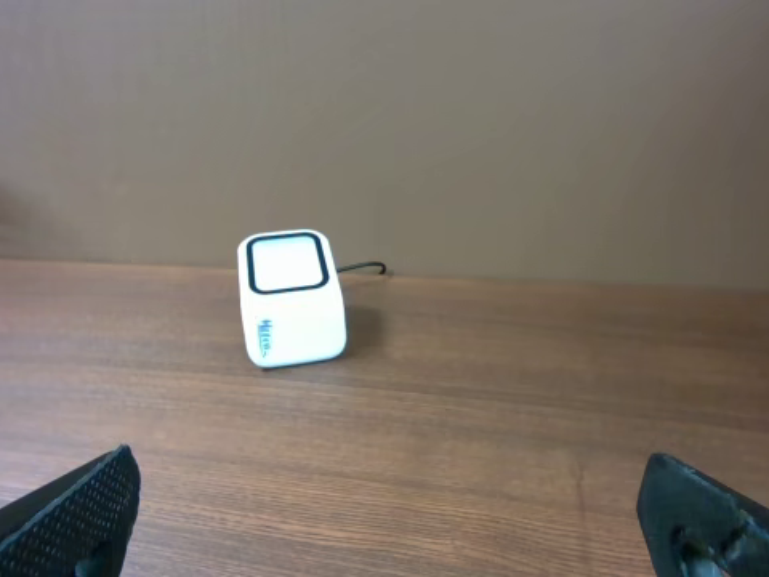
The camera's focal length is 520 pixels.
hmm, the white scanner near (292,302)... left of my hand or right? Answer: Left
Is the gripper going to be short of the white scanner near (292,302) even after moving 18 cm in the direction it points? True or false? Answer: True
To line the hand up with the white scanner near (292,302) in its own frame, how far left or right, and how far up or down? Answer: Left: 8.8 cm, down: 13.3 cm
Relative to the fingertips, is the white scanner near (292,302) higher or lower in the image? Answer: Higher
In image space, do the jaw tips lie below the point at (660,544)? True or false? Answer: False
